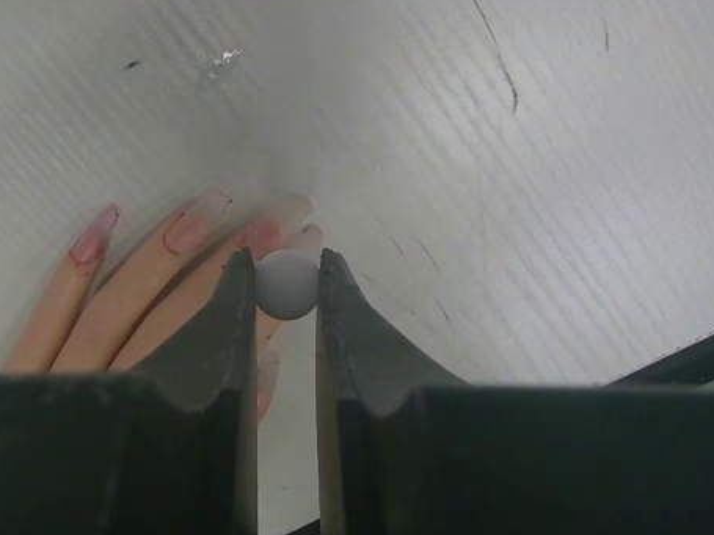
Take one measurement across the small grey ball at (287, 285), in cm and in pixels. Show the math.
Real span ≈ 1.5 cm
Edges: (287, 250), (287, 319)
Apparent span = 319 - 250 = 69 px
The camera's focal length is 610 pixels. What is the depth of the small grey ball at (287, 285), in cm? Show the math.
Distance from the camera = focal length × real span / apparent span = 610 × 1.5 / 69 = 13.3 cm
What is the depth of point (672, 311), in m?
0.20
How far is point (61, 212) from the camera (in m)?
0.19
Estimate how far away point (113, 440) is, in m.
0.04
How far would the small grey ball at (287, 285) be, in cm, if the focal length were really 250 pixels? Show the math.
Distance from the camera = focal length × real span / apparent span = 250 × 1.5 / 69 = 5.4 cm
